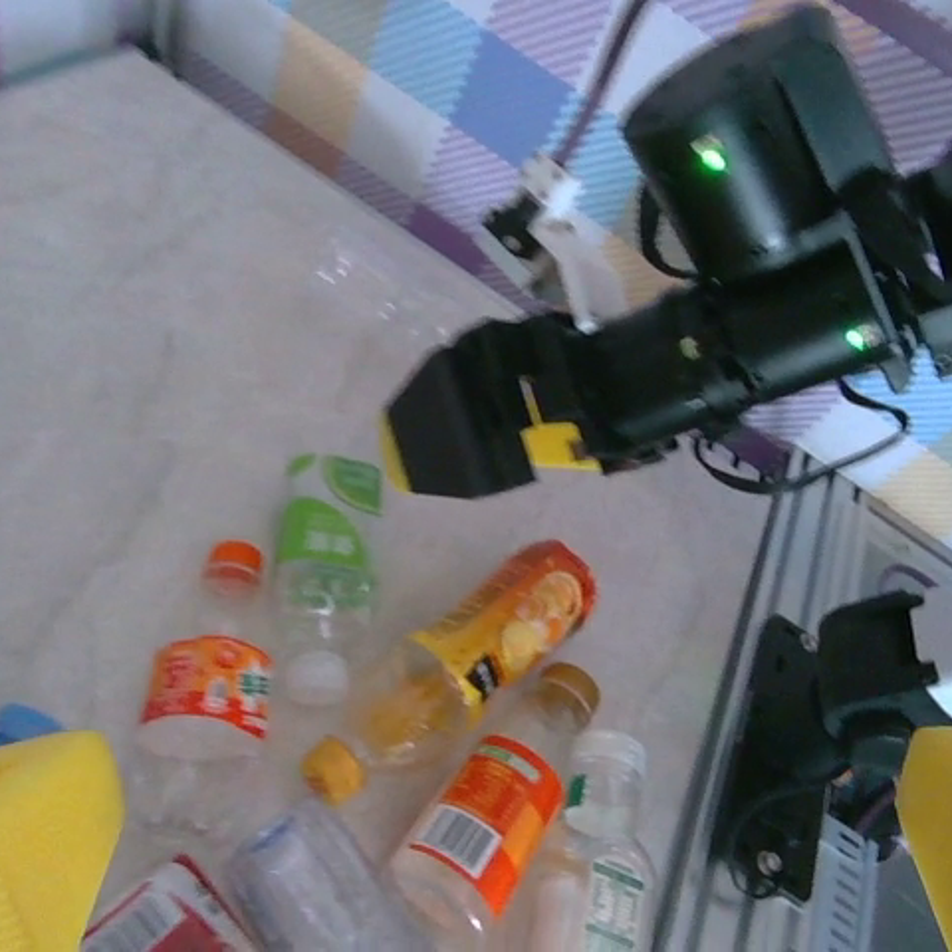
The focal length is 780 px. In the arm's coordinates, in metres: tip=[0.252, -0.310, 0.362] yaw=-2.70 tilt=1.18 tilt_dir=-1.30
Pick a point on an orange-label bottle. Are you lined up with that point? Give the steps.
Orange-label bottle: pixel (488, 822)
Where the gripper would land if lowered straight down: below the image
Offset right in the image ~ 0.107 m
Offset up in the image ~ 0.080 m
Image right, in the arm's axes = (cos(yaw), sin(yaw)) = (cos(-2.70), sin(-2.70)) = (-0.904, -0.427)
Image up, in the arm's axes = (-sin(yaw), cos(yaw)) = (0.427, -0.904)
Move = offset right * image right + offset up * image up = 0.107 * (-0.904, -0.427) + 0.080 * (0.427, -0.904) = (-0.063, -0.118) m
Goal = tip + move = (0.252, -0.310) + (-0.063, -0.118) = (0.189, -0.428) m
Length of the move = sqrt((-0.063)**2 + (-0.118)**2) = 0.134 m
Lined up (within 0.02 m)? 0.134 >= 0.02, so no
